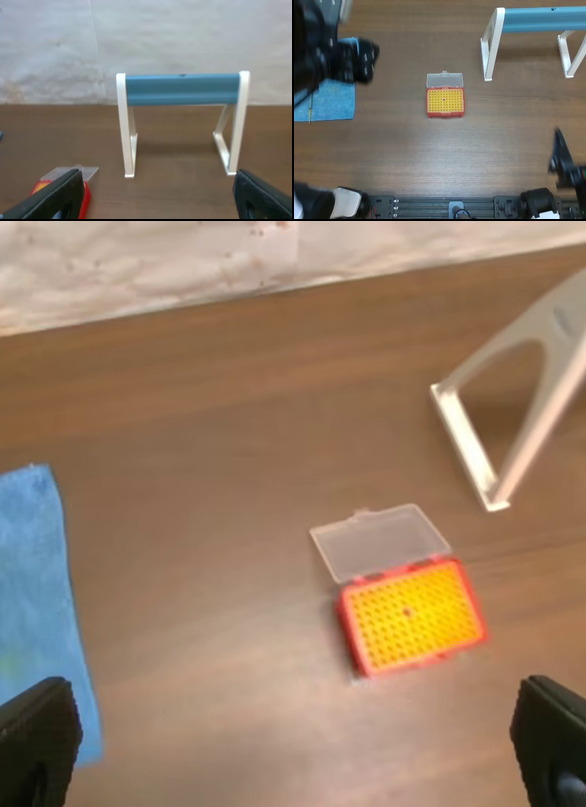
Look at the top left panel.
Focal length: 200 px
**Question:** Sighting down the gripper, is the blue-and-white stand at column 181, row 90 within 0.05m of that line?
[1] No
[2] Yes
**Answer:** [1]

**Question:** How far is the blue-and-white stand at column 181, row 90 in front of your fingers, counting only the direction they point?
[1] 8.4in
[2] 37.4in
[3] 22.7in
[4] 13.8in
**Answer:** [4]

